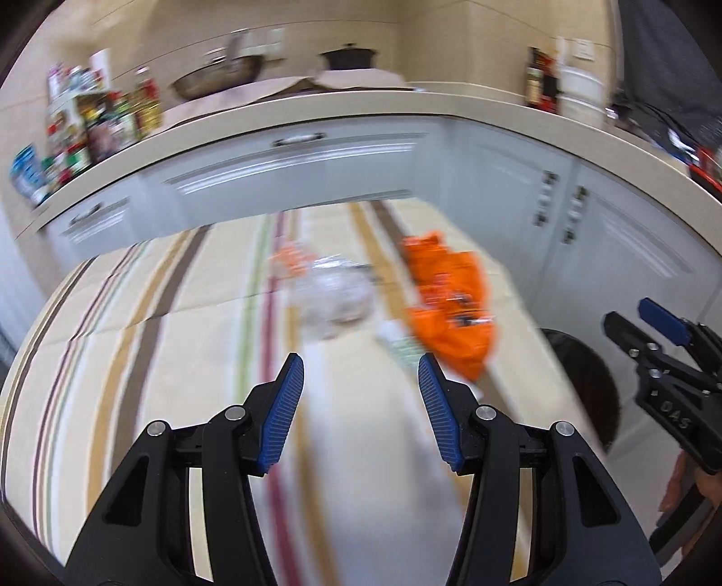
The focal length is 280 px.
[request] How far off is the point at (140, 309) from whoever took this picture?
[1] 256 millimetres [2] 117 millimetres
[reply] [1] 256 millimetres
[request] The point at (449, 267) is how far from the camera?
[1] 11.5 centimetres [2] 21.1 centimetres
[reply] [2] 21.1 centimetres
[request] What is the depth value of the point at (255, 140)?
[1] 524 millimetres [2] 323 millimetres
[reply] [1] 524 millimetres
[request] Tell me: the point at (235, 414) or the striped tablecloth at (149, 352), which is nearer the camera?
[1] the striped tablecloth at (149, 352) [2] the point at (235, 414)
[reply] [2] the point at (235, 414)
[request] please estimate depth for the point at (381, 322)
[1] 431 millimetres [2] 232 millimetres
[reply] [2] 232 millimetres
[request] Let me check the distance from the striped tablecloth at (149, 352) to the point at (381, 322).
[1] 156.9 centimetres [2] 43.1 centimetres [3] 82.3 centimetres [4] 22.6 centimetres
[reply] [4] 22.6 centimetres
